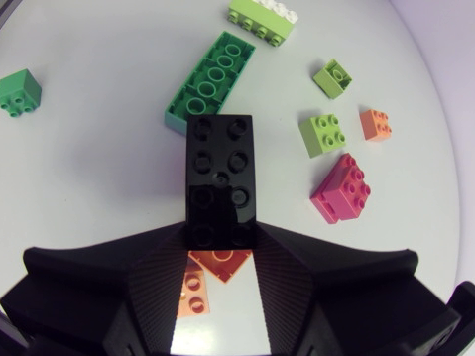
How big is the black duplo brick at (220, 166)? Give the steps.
True size ≈ 6.5 cm
Endpoints: (220, 115), (220, 250)
Size in pixels = 250 − 115 = 135 px
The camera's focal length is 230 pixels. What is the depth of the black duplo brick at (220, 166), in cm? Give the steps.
Distance = focal length × true size / size in pixels = 230 × 6.5 / 135 = 11.1 cm
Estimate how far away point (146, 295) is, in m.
0.05
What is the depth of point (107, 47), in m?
0.16
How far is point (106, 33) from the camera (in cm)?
16.1
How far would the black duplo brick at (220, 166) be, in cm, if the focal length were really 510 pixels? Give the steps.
Distance = focal length × true size / size in pixels = 510 × 6.5 / 135 = 24.6 cm
